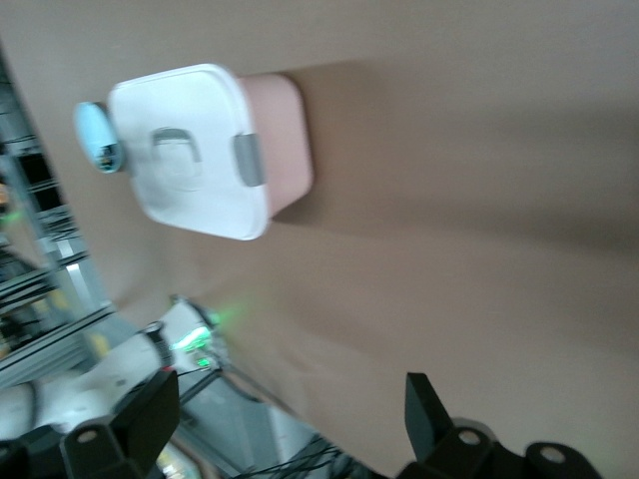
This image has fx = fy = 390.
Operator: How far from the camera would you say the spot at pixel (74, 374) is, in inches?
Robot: The camera is separated from the spot at pixel (74, 374) by 35.6 inches.
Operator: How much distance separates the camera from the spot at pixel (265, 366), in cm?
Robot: The z-distance from the camera to the spot at pixel (265, 366) is 97.1 centimeters.
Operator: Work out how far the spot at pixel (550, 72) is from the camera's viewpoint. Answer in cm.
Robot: Looking through the camera, the spot at pixel (550, 72) is about 38.5 centimeters away.
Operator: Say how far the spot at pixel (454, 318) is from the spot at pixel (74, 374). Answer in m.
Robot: The straight-line distance between the spot at pixel (454, 318) and the spot at pixel (74, 374) is 0.872 meters.
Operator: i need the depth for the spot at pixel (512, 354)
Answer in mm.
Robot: The camera is separated from the spot at pixel (512, 354) by 533 millimeters.
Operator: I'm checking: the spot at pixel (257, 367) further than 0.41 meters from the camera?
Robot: Yes
